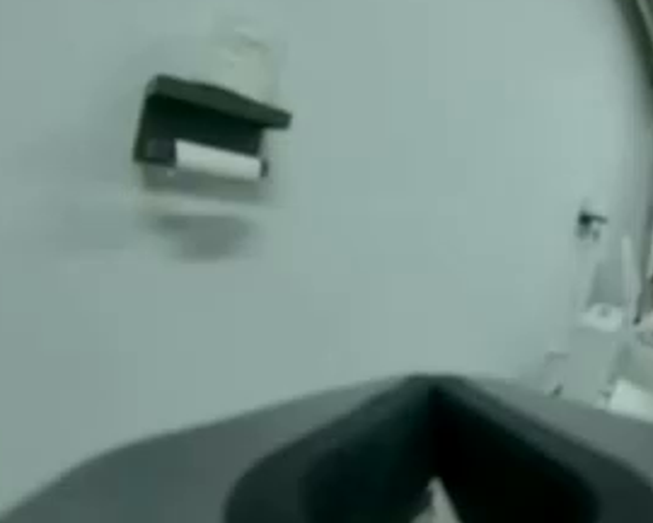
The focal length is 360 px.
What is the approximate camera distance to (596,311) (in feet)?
3.234

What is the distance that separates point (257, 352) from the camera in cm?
61.3

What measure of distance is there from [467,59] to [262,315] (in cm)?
69.9

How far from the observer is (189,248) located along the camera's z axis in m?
0.514

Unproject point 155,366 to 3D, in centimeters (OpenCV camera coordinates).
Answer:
(-24.4, 15.1, 52.8)

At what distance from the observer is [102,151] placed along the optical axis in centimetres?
42.5

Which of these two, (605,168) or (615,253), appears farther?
(615,253)

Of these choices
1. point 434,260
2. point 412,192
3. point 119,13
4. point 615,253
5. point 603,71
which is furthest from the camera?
point 615,253

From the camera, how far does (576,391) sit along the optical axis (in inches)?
39.03

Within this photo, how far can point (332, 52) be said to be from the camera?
0.543 m

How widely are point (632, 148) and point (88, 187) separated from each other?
8.786 ft

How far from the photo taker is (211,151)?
419mm

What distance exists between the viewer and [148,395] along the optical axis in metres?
0.530

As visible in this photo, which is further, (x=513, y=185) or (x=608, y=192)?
(x=608, y=192)

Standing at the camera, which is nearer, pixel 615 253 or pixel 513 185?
pixel 513 185

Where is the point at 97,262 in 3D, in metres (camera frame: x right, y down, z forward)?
(-0.289, 0.009, 0.456)

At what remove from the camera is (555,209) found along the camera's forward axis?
1.153 metres

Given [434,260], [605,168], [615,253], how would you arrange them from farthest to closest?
[615,253] > [605,168] > [434,260]

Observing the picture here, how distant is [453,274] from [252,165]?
593mm

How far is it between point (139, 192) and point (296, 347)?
352 mm

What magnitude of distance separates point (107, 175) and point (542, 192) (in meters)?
1.181

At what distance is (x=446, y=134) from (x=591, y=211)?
120.2 centimetres

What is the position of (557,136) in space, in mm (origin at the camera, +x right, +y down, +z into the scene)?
(799, -427, 1052)
